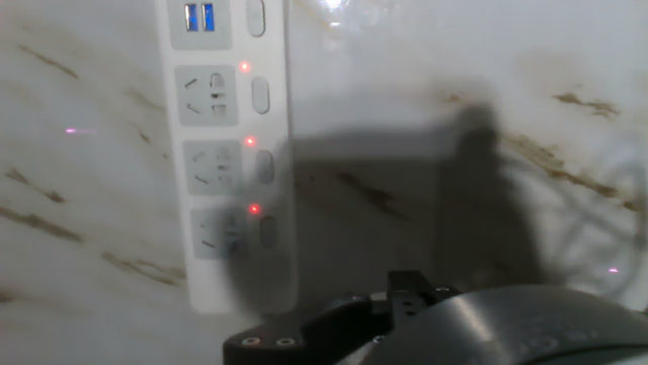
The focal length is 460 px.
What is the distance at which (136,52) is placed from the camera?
11.19 inches

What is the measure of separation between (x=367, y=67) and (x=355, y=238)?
4.58 inches

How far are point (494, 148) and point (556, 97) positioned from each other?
0.049m

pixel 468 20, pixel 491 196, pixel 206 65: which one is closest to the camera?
pixel 206 65

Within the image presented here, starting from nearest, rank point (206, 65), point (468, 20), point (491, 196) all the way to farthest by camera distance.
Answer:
point (206, 65) → point (468, 20) → point (491, 196)

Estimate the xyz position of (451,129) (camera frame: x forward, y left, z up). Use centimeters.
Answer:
(30.0, -7.9, 3.6)

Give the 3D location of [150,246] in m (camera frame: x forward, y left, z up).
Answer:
(0.321, 0.126, -0.044)

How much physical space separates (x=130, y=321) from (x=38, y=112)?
0.159 meters

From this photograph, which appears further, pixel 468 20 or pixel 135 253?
pixel 135 253

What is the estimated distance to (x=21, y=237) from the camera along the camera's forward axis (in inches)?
12.52

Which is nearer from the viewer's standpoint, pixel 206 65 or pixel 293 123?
pixel 206 65

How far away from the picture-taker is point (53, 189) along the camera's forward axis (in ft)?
1.011

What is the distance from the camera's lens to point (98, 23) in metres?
0.279

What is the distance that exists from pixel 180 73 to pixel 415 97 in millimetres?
144

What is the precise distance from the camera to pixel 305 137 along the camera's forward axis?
30.0 cm

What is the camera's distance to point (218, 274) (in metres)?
0.294

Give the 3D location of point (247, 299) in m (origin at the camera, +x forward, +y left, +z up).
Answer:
(0.299, 0.054, -0.075)

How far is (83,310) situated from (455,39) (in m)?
0.319

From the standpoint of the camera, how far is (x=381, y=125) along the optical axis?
0.299 meters

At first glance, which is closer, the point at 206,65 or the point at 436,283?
the point at 206,65

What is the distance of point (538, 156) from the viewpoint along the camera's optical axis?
1.005 feet

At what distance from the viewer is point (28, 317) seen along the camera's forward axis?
1.104 ft

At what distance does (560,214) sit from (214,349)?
10.57 inches
